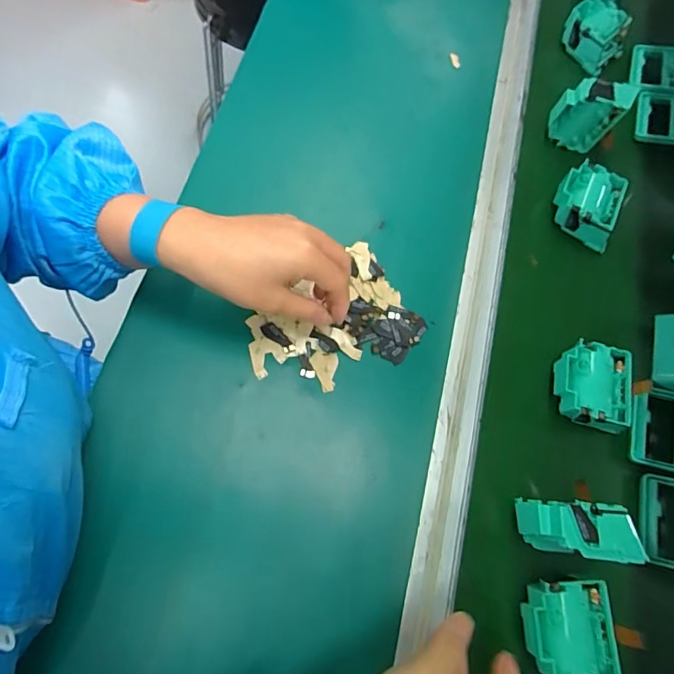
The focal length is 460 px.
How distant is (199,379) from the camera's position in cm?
84.9

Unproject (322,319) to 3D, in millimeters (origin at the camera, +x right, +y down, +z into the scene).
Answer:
(-12, -15, 384)

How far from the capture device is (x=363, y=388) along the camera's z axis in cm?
84.8

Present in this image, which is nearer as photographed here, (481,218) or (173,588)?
(481,218)

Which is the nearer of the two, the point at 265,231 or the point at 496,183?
the point at 265,231

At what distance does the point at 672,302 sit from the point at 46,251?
0.63m

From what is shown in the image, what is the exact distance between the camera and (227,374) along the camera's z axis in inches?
34.53

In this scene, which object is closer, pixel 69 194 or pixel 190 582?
pixel 69 194

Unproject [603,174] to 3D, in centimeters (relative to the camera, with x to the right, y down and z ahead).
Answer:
(29.8, -18.2, 51.7)

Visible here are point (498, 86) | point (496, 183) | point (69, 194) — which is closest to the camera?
point (69, 194)

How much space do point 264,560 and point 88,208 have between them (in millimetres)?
489

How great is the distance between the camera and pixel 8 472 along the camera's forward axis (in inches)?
9.22

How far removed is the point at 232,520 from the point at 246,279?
0.49 m

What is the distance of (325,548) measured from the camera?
640 millimetres

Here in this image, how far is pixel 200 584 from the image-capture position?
56.7 cm

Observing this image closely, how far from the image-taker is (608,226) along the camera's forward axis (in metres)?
0.49

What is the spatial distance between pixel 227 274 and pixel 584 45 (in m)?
0.60

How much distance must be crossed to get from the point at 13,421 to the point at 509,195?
0.52 metres

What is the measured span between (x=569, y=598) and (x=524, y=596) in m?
0.04

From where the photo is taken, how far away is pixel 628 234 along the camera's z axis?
0.55 metres

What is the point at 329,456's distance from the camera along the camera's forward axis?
2.560 ft

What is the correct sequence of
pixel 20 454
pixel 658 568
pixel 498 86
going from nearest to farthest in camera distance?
1. pixel 20 454
2. pixel 658 568
3. pixel 498 86

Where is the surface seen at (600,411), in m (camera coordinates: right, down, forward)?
(0.241, 0.068, 0.423)
